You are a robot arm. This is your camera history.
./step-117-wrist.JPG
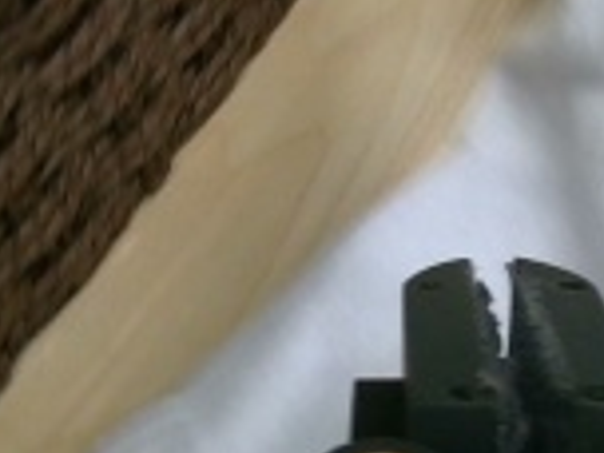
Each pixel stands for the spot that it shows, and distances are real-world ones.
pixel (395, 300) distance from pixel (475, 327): 8.0 cm.
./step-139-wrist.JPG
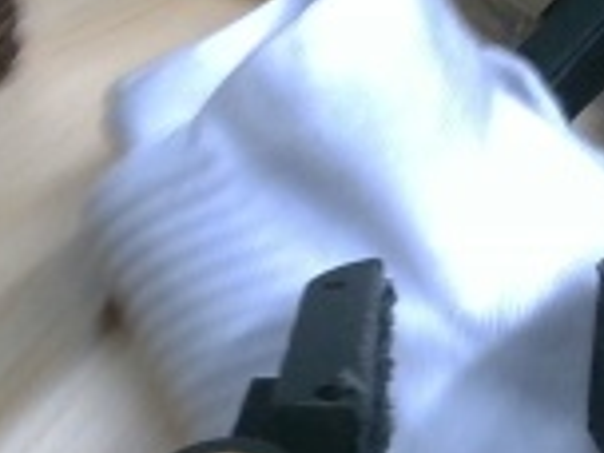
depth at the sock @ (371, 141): 10.1 cm.
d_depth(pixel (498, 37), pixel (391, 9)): 9.3 cm.
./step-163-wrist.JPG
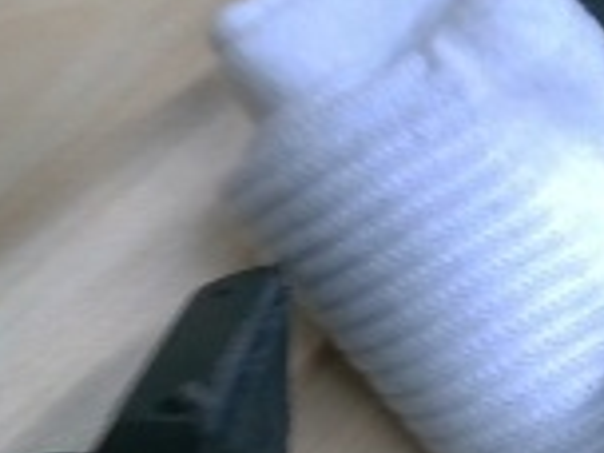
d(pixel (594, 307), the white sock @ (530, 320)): 0.7 cm.
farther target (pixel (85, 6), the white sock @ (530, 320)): Pixel (85, 6).
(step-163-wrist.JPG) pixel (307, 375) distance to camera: 11.8 cm.
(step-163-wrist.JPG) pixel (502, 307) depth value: 9.7 cm.
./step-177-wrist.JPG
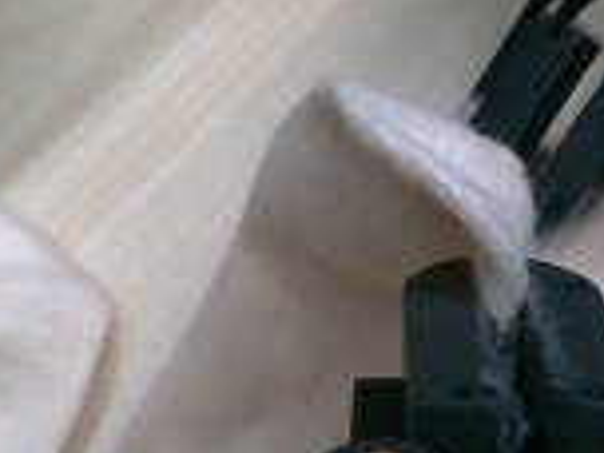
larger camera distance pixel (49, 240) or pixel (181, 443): Pixel (49, 240).
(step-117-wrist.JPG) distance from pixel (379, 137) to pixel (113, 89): 5.7 cm.
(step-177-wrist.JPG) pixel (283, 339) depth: 12.8 cm.
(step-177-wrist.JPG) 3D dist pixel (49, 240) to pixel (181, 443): 5.8 cm.
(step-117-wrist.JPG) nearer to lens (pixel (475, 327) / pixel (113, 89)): Pixel (475, 327).
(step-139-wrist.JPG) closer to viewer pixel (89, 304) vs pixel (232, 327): Pixel (232, 327).
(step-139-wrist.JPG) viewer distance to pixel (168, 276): 11.3 cm.
